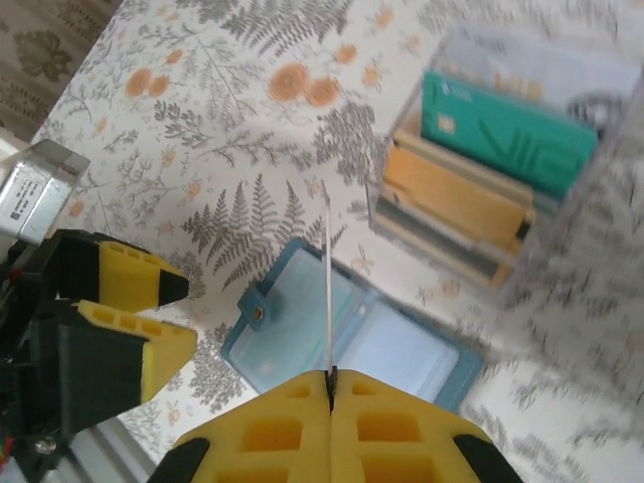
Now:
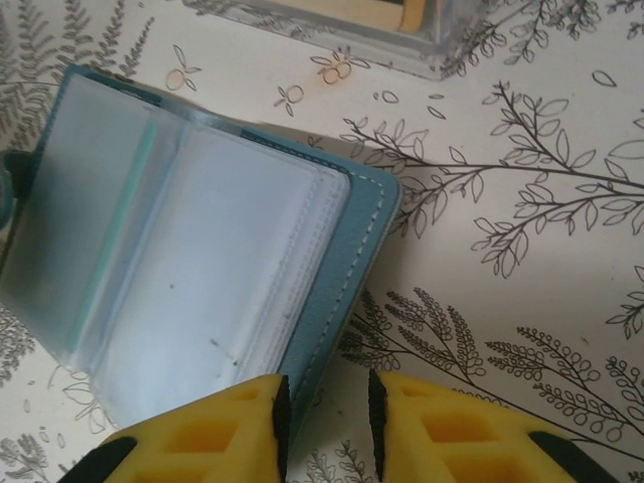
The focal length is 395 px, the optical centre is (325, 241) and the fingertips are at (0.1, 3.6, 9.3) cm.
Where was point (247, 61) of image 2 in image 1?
[401, 269]
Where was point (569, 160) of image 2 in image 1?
[557, 362]
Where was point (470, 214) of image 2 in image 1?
[509, 378]
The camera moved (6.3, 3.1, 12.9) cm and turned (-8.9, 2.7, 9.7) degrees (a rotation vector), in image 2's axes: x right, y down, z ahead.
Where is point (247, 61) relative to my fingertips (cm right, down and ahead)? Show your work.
Match in image 1: (401, 269)
Lens distortion: small
Corrected for the turn = (401, 269) rotated by (8.9, -2.7, -9.7) degrees = (381, 196)
Shift in y = 196 - 61 = 135 px
Pixels from centre = 196 - 241 = -45 px
Depth = (focal length * move down - pixels from centre * move ahead) / shift = (395 * 3.1 - (-45) * 12.9) / 135 = (1224.5 - (-580.5)) / 135 = 1805 / 135 = 13.4 cm
Right of the camera = (x - centre x) * depth / focal length = (247 - 325) * 13.4 / 395 = -2.6 cm
Down from the camera = (y - centre y) * depth / focal length = (61 - 241) * 13.4 / 395 = -6.1 cm
From the fingertips = (right, down, depth) - fingertips = (-2.6, -6.1, 13.4) - (0.1, 3.6, 9.3) = (-2.7, -9.7, 4.1) cm
Would closing now pinch that exact spot? no
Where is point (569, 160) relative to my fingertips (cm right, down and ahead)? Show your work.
Match in image 1: (557, 362)
Lens distortion: small
Corrected for the turn = (557, 362) rotated by (8.9, -2.7, -9.7) degrees = (538, 259)
Shift in y = 259 - 160 = 99 px
Pixels from centre = 259 - 241 = 18 px
Depth = (focal length * move down - pixels from centre * move ahead) / shift = (395 * 3.1 - 18 * 12.9) / 99 = (1224.5 - 232.2) / 99 = 992.3 / 99 = 10.0 cm
Right of the camera = (x - centre x) * depth / focal length = (569 - 325) * 10.0 / 395 = 6.2 cm
Down from the camera = (y - centre y) * depth / focal length = (160 - 241) * 10.0 / 395 = -2.1 cm
From the fingertips = (right, down, depth) - fingertips = (6.2, -2.1, 10.0) - (0.1, 3.6, 9.3) = (6.1, -5.7, 0.7) cm
Would closing now pinch that exact spot? no
